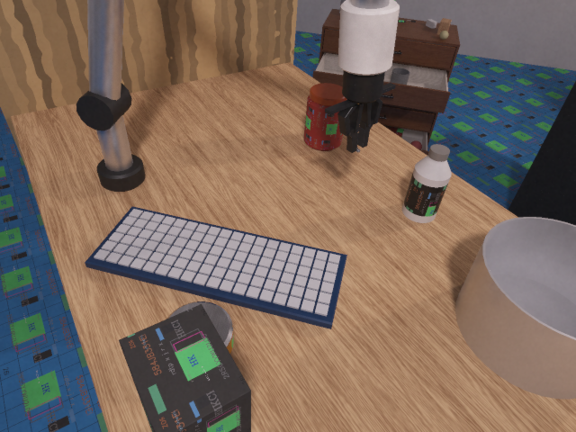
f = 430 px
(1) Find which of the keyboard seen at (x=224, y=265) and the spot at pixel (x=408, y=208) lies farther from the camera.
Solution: The spot at pixel (x=408, y=208).
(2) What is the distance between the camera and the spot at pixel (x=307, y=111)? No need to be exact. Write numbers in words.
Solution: Eighty-five centimetres.
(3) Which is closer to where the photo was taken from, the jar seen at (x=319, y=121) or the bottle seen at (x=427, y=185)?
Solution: The bottle.
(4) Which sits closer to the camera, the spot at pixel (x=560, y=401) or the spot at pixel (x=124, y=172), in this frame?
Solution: The spot at pixel (x=560, y=401).
